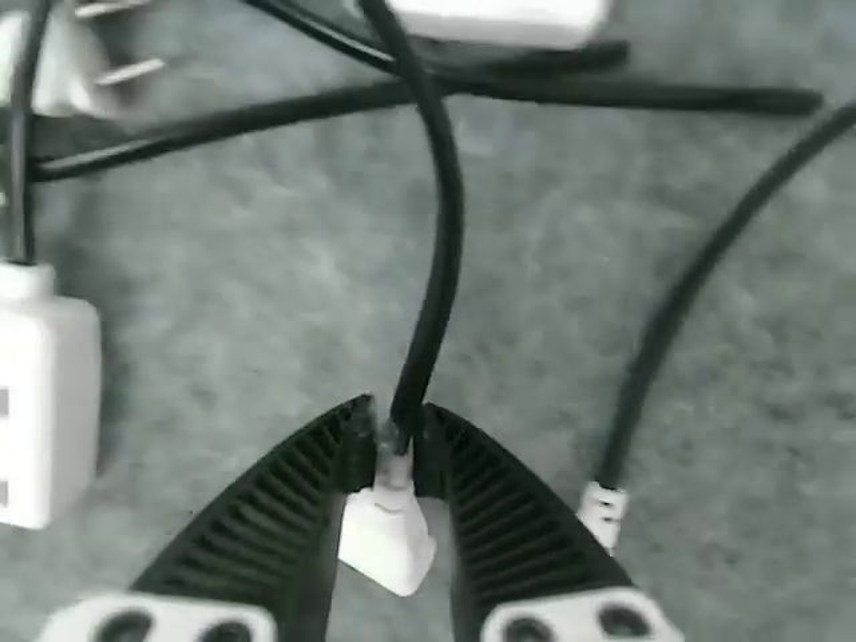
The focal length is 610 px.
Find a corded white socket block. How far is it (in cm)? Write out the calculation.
Position in the image: (48, 331)
Edges: (50, 268), (50, 522)
Span in pixels = 522 - 268 = 254 px
Actual span: about 5.6 cm
Distance from the camera = focal length * actual span / span in pixels = 610 * 5.6 / 254 = 13.4 cm
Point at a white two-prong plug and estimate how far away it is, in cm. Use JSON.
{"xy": [75, 79], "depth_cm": 12.3}
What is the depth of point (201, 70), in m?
0.133
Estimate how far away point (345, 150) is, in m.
0.136
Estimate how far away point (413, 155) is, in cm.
13.5
